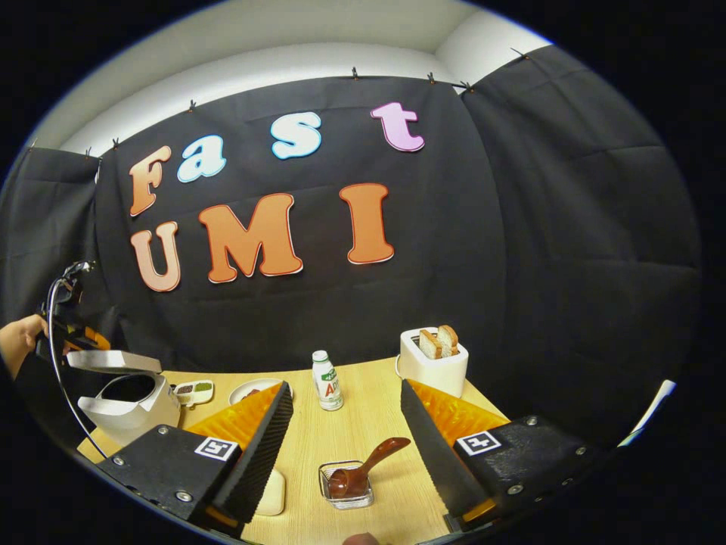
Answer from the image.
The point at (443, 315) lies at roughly 87 cm from the camera.
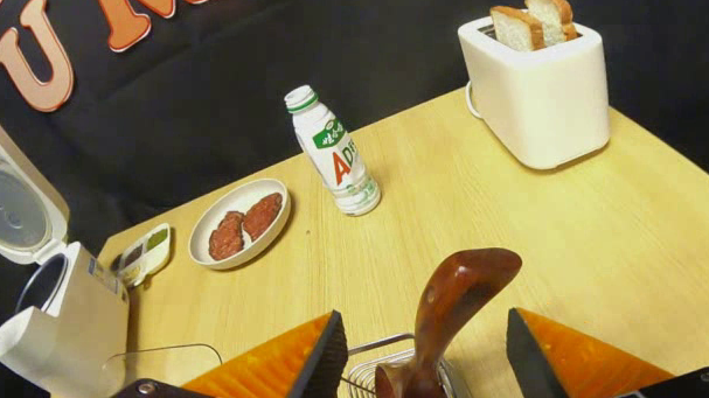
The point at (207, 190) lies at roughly 87 cm from the camera.
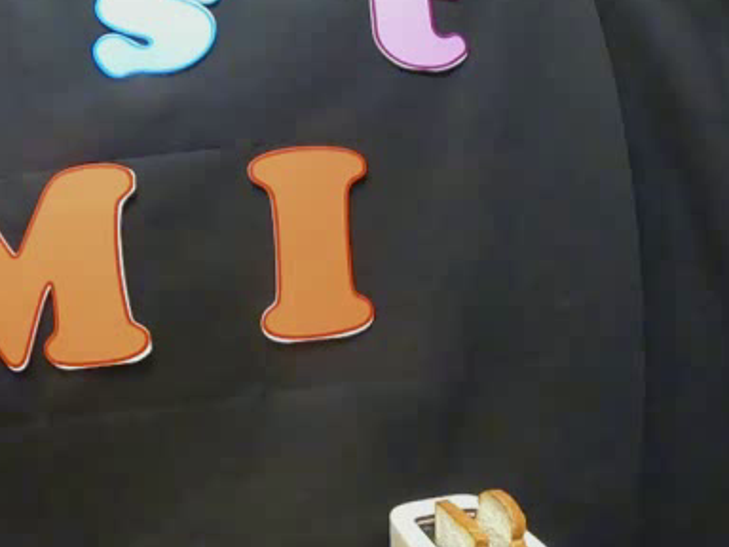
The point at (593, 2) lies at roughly 99 cm from the camera.
